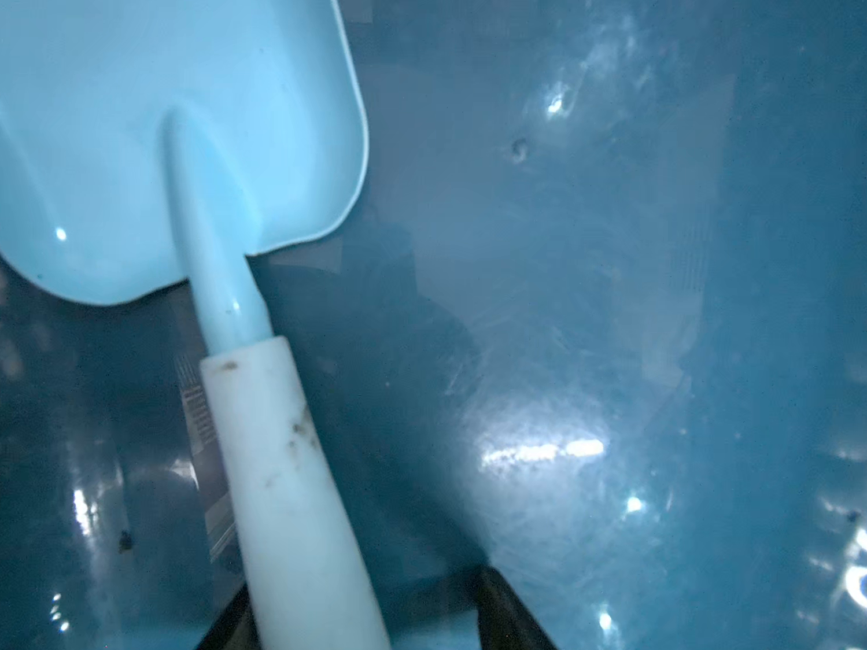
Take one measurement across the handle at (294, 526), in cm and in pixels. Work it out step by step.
Real size ~ 2.0 cm
Opposite edges: (240, 543), (344, 512)
Size in the image = sqrt((344 - 240)**2 + (543 - 512)**2) = 109 px
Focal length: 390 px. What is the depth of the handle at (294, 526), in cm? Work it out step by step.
Distance = focal length * real size / size in the image = 390 * 2.0 / 109 = 7.2 cm
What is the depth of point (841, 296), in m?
0.086
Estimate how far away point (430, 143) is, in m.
0.076
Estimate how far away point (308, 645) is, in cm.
6.8
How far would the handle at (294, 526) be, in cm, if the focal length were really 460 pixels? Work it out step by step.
Distance = focal length * real size / size in the image = 460 * 2.0 / 109 = 8.4 cm
